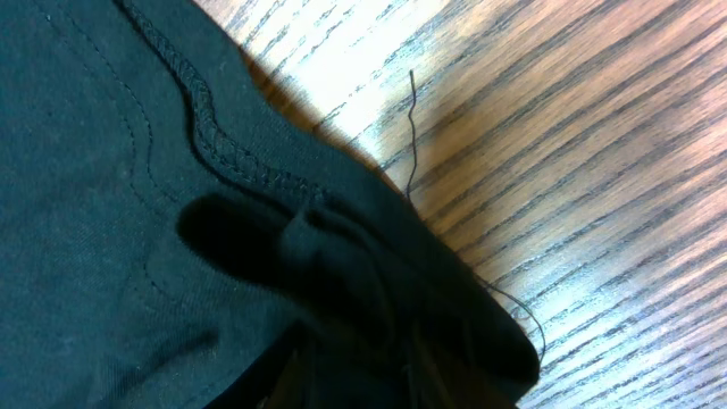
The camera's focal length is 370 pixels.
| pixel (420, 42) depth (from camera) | 0.083 metres |
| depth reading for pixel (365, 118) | 0.089 metres |
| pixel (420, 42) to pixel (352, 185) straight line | 0.036 metres |
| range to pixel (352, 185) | 0.090 metres |
